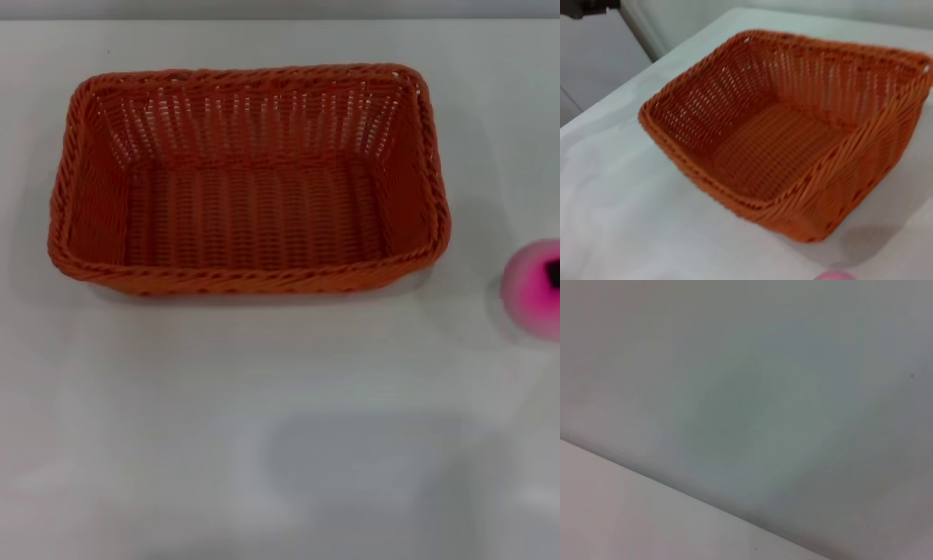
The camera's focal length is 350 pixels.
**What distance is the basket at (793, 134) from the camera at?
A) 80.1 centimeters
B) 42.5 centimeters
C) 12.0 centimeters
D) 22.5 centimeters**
B) 42.5 centimeters

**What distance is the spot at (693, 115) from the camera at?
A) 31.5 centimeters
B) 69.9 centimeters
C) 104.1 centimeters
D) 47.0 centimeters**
D) 47.0 centimeters

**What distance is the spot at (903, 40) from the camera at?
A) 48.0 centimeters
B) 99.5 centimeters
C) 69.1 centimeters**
A) 48.0 centimeters

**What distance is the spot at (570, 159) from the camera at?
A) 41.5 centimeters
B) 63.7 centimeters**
B) 63.7 centimeters

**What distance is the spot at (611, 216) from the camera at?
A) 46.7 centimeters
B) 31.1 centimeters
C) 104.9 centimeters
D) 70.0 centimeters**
A) 46.7 centimeters

